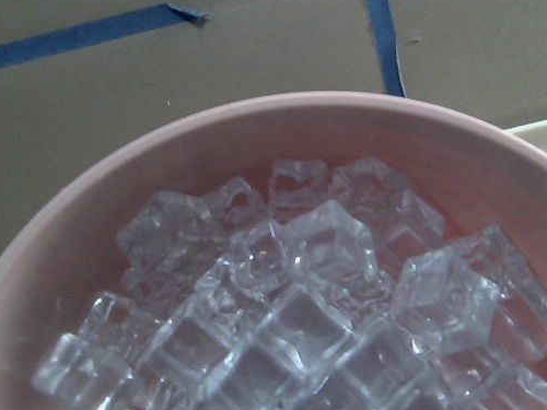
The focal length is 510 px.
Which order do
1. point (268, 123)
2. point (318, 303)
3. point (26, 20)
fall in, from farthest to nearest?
point (26, 20), point (318, 303), point (268, 123)

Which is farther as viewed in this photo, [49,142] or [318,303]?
[49,142]

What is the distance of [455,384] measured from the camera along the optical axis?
6.48 inches

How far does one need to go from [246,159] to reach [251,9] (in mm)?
96

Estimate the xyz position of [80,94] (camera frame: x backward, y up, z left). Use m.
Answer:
(-0.224, 0.049, 0.085)

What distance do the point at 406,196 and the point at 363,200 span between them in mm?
14

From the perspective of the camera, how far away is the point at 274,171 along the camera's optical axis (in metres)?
0.169

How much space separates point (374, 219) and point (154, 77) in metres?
0.119

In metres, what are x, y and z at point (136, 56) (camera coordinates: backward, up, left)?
(-0.224, 0.066, 0.061)

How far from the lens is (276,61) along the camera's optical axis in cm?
22.4

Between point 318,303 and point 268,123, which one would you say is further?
point 318,303

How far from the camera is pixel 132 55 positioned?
8.80 inches

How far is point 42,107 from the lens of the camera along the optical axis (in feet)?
0.734

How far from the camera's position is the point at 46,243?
0.132 m

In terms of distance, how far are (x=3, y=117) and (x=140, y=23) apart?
74 mm

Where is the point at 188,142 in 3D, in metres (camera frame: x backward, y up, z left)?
(-0.132, 0.016, 0.022)

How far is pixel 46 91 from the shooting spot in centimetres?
22.3

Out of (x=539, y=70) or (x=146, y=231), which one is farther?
(x=539, y=70)

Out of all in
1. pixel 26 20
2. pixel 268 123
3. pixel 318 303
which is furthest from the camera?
pixel 26 20

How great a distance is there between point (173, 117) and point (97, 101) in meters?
0.034

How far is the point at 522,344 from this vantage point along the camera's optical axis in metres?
0.164

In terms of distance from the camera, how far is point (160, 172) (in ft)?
0.474

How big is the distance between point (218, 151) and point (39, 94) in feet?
0.398
